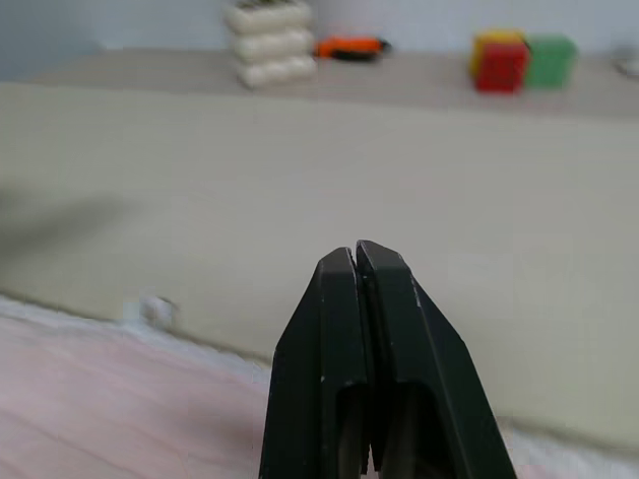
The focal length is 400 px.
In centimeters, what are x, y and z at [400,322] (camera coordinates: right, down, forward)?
(1.3, 1.3, 6.5)

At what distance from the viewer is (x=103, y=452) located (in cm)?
13.3

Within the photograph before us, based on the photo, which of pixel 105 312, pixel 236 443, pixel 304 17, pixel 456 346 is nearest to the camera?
pixel 456 346

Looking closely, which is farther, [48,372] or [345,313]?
[48,372]

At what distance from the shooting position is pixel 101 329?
0.581ft

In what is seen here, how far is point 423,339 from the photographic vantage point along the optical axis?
63mm

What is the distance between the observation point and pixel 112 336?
0.569ft

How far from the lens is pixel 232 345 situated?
16.5 cm

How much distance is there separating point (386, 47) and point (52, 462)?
52.4 centimetres

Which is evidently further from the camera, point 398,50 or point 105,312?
point 398,50

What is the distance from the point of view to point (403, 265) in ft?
0.256

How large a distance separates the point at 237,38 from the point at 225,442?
414 mm

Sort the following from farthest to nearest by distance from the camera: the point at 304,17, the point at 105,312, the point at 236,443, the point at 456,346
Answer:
the point at 304,17, the point at 105,312, the point at 236,443, the point at 456,346

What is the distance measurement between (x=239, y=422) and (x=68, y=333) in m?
0.096

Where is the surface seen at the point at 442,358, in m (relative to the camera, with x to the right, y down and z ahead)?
(0.019, 0.019, 0.063)

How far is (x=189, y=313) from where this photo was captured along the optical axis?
0.181 m

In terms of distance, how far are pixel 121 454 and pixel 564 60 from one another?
1.445ft

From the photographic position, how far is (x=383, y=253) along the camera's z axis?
0.085 metres

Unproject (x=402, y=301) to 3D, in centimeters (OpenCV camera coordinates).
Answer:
(1.4, 1.1, 6.9)

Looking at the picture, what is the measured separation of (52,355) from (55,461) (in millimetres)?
50

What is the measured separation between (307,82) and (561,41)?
0.822 feet

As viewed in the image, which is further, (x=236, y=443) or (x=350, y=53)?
(x=350, y=53)

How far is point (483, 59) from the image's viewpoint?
370 millimetres
